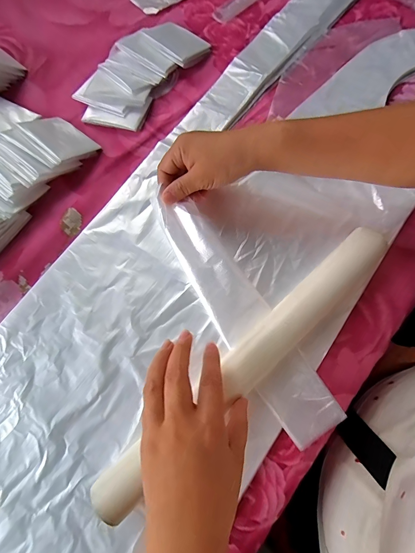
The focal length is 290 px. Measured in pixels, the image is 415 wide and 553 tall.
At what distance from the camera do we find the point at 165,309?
320 millimetres

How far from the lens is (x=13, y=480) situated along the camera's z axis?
0.901 feet

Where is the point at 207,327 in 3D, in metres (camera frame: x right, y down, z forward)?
(0.000, 0.055, 0.314)

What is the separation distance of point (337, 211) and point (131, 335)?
279 mm

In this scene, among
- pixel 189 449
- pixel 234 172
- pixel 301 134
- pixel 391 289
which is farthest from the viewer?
pixel 391 289

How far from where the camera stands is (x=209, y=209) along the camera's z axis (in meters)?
0.336

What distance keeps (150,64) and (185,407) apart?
0.435m

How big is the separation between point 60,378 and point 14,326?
0.078 meters

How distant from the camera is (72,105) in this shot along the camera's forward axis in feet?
1.316

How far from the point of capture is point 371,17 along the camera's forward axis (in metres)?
0.425

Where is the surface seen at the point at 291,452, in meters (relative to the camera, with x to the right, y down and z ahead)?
(0.082, 0.174, 0.284)

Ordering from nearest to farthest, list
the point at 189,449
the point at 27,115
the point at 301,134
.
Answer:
the point at 189,449 → the point at 301,134 → the point at 27,115

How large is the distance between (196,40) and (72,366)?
461 millimetres

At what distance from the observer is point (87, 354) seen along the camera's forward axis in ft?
1.008

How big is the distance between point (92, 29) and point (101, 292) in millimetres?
416

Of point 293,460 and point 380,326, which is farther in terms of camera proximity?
point 380,326

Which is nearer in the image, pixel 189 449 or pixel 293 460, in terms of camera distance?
pixel 189 449

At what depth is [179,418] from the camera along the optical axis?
0.649 feet

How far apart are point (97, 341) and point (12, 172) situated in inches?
8.88

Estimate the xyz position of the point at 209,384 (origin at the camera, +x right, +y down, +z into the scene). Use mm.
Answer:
(1, 80, 214)

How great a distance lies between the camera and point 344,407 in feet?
0.947

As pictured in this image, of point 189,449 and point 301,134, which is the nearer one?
point 189,449

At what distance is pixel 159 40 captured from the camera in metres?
0.399
